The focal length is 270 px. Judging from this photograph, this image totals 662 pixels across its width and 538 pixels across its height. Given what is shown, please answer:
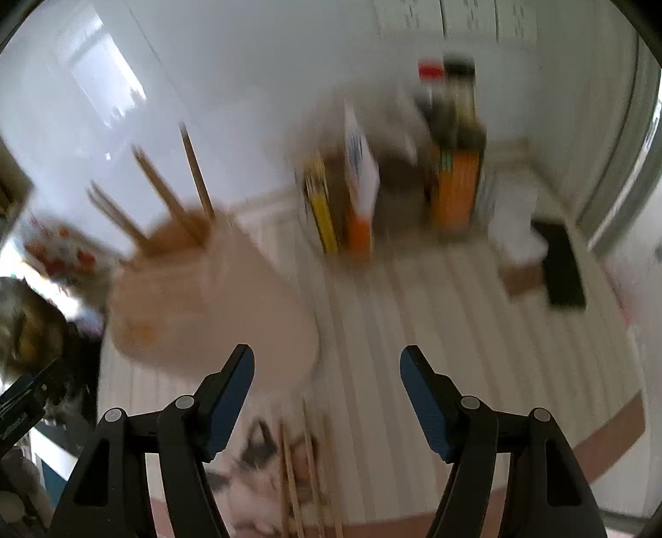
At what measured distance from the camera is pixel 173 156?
12.81 inches

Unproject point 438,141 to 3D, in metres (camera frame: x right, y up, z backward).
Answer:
(0.116, 0.138, -0.244)

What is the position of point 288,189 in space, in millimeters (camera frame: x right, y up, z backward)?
(-71, 135, -429)

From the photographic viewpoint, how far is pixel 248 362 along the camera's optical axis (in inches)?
4.03

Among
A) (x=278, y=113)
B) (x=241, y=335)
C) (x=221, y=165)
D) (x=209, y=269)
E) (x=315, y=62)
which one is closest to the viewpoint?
(x=209, y=269)

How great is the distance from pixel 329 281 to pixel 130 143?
0.38m

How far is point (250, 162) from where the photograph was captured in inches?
14.65

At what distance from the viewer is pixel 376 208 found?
0.30 m

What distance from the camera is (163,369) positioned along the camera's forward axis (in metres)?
0.16

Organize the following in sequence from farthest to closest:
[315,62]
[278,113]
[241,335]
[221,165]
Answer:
[221,165]
[278,113]
[315,62]
[241,335]

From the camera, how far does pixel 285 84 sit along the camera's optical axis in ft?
0.92

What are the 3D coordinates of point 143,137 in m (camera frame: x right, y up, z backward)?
(-0.275, 0.198, -0.280)

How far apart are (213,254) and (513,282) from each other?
0.36 meters

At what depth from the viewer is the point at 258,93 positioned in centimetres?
28.2

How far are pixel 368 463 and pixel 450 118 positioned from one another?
0.39 meters

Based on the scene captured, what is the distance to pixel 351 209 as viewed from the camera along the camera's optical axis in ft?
0.98

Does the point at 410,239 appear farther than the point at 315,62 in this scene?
Yes

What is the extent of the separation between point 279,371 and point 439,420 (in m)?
0.21

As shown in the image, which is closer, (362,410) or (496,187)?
(362,410)

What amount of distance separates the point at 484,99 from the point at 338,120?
0.25m

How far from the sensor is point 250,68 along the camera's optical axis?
0.25 meters

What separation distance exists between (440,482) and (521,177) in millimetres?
516

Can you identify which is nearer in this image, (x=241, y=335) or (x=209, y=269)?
(x=209, y=269)
